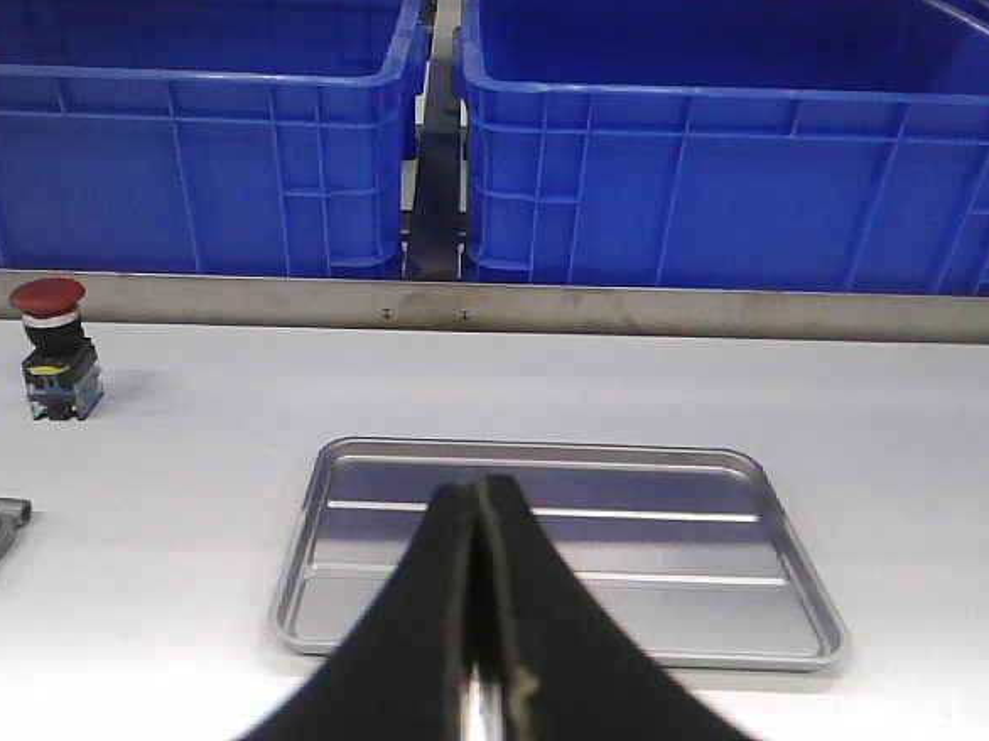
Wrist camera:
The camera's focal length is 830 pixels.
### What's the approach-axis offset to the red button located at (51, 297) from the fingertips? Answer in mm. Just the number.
334

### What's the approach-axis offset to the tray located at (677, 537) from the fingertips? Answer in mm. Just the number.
243

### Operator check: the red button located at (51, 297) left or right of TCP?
left

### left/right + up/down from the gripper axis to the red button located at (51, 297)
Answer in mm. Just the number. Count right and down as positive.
[-230, 81]

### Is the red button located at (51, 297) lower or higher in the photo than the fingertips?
higher

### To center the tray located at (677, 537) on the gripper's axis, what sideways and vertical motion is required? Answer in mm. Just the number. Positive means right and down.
[100, 171]

